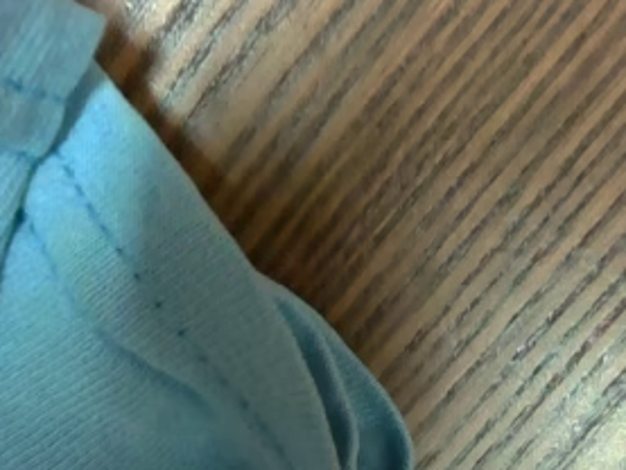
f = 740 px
viewer distance to point [484, 93] = 3 inches
viewer distance to point [566, 331] = 4 inches
viewer distance to point [484, 84] = 3 inches
viewer distance to point [380, 181] = 3 inches
viewer distance to point [523, 77] = 3 inches
